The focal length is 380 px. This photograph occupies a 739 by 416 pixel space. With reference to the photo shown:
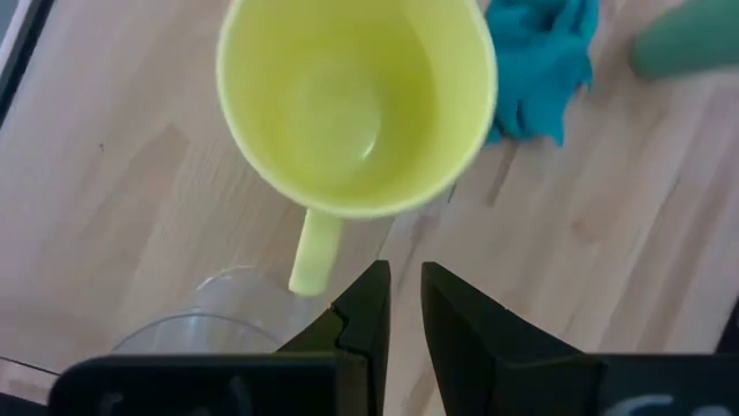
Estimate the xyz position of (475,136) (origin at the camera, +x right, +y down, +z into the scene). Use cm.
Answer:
(3.2, -2.4, 11.9)

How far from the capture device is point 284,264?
20.5 cm

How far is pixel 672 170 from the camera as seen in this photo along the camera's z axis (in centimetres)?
39.9

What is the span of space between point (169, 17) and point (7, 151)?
0.338 ft

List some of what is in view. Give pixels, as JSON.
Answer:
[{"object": "clear glass cup", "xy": [196, 319]}]

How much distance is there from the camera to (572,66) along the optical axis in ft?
1.156

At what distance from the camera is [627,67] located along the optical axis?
0.382m

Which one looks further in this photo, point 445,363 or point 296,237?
point 296,237

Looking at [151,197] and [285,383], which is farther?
[151,197]

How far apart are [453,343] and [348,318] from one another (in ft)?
0.076

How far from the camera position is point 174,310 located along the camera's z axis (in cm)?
19.9

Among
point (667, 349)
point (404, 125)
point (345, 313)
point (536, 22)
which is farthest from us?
point (667, 349)

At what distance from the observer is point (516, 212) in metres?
0.378

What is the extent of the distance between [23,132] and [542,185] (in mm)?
397

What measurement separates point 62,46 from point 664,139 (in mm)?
510

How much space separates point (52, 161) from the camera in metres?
0.185

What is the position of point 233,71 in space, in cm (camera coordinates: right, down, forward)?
(-4.1, -4.2, 11.0)

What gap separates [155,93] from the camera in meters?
0.189
